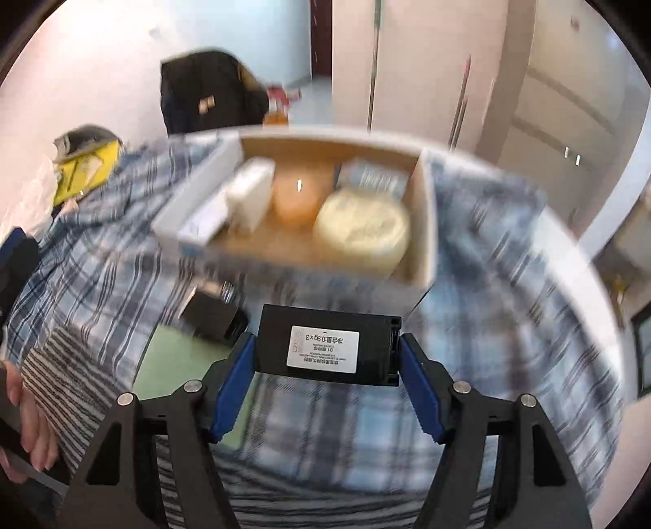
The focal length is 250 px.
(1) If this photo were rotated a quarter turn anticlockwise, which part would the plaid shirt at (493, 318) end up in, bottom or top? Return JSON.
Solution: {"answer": "top"}
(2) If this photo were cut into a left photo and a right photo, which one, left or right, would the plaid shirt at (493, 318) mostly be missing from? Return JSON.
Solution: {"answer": "left"}
